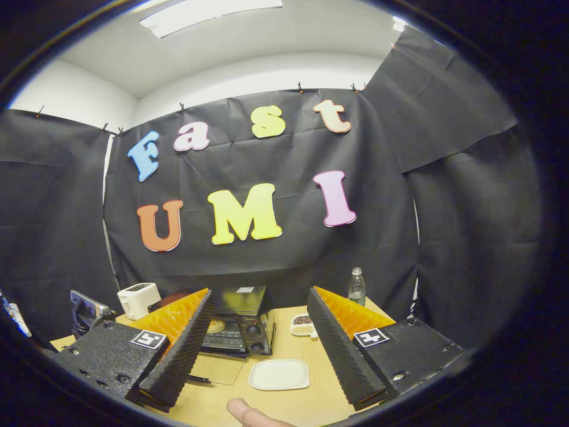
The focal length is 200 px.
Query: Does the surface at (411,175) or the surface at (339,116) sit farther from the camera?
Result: surface at (339,116)
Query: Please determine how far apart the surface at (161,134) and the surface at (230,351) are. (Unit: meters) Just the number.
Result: 1.357
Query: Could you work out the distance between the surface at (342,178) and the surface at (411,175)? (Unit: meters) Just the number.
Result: 0.415
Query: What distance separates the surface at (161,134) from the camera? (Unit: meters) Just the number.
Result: 0.938
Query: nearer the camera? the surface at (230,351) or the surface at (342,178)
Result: surface at (230,351)
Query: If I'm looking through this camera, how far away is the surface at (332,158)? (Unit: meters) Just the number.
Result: 0.967
